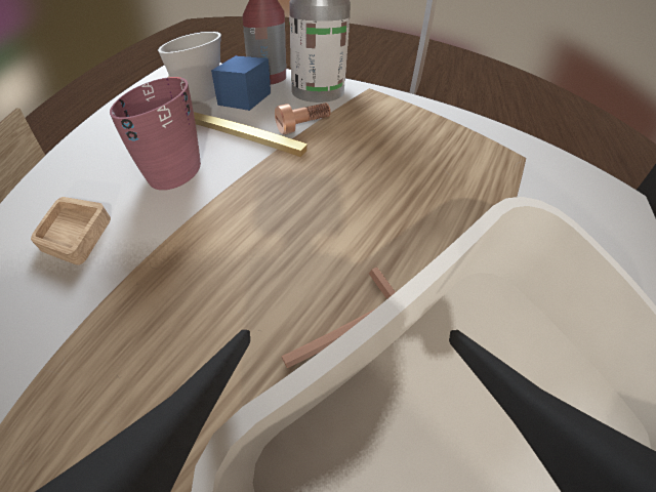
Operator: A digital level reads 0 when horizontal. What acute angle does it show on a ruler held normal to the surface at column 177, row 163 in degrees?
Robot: about 6 degrees
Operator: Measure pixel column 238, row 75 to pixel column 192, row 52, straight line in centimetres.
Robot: about 6.5 centimetres
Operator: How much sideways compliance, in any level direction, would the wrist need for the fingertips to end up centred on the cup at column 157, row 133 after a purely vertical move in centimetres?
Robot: about 23.4 centimetres
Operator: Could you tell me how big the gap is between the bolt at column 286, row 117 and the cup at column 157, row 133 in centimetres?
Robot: about 8.1 centimetres
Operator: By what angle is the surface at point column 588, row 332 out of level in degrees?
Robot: about 90 degrees
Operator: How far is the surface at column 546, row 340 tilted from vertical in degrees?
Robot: about 90 degrees
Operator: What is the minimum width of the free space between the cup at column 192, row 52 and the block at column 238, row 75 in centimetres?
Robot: about 1.3 centimetres
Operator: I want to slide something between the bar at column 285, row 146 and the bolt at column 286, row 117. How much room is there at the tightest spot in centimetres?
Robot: about 0.6 centimetres
